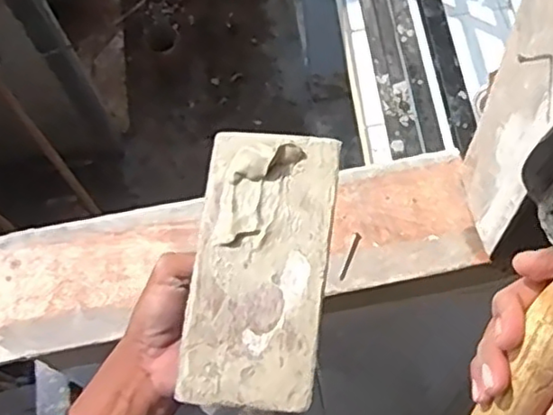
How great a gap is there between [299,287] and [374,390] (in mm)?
1159

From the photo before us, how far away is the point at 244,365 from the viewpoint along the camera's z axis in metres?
0.388

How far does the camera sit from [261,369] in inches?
15.20

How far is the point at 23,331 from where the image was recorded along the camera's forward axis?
615 millimetres

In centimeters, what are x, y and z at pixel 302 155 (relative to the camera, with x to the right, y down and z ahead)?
(1.8, -3.4, 42.9)

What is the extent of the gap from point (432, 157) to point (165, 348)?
349 mm

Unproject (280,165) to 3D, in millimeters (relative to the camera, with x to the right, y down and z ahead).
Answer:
(3, -27, 427)

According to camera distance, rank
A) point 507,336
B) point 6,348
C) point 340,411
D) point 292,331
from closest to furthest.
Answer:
point 507,336
point 292,331
point 6,348
point 340,411

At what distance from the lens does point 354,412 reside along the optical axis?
1474mm

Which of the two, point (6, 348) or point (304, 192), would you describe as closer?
point (304, 192)

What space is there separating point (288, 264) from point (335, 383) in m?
1.124

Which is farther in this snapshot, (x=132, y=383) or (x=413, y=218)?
(x=413, y=218)

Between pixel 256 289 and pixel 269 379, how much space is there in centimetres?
5.6

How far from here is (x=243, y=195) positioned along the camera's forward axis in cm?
42.7

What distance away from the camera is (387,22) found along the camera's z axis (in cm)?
174.1

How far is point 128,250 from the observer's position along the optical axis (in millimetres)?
638

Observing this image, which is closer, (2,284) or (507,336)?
(507,336)

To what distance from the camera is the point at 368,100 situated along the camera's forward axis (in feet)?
7.093

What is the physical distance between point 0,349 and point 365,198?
364mm

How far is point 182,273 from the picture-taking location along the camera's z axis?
431mm

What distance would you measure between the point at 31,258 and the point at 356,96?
5.671 feet

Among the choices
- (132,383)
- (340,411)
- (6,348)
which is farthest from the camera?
(340,411)

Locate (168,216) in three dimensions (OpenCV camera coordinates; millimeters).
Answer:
(-105, 9, 651)
